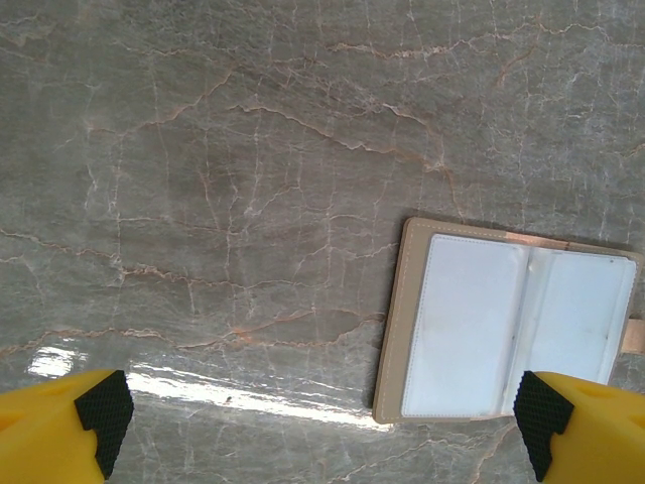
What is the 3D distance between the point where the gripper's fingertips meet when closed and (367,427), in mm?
128

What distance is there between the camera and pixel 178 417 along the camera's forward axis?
0.177m

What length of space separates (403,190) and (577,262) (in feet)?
0.367

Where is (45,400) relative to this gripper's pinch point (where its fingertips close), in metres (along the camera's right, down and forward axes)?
(-0.052, -0.005, -0.020)

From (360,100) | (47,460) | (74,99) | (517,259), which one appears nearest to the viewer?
(47,460)

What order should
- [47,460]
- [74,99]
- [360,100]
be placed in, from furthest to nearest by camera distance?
[360,100]
[74,99]
[47,460]

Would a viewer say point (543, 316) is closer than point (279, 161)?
No

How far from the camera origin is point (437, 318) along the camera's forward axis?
7.75 inches

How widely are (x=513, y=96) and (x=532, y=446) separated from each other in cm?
17.2

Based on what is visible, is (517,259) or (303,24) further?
(517,259)

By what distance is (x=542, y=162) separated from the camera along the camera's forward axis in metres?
0.211

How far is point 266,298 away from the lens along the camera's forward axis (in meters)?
0.180

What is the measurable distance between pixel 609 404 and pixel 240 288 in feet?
0.448

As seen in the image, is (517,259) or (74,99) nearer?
(74,99)

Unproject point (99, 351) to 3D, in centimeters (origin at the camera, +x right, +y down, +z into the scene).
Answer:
(-9.1, 4.5, 16.4)

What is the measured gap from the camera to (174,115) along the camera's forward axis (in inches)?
6.27

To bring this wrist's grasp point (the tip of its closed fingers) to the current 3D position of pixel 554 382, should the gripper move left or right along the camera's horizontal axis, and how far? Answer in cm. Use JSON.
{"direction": "right", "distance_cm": 4.8}

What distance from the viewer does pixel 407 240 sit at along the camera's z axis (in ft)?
0.626

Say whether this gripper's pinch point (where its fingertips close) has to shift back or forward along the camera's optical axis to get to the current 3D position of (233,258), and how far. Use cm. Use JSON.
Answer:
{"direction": "forward", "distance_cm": 8.0}

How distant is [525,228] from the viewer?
0.214 metres

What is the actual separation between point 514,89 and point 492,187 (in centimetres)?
5.0

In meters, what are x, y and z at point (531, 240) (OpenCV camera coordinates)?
(0.116, -0.001, 0.215)

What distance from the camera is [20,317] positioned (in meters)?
0.154

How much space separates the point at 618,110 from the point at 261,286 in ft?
0.717

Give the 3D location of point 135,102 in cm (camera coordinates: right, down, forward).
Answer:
(-7.2, -5.5, 15.5)

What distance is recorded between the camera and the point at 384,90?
181 mm

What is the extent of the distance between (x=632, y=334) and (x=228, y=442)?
24.9 centimetres
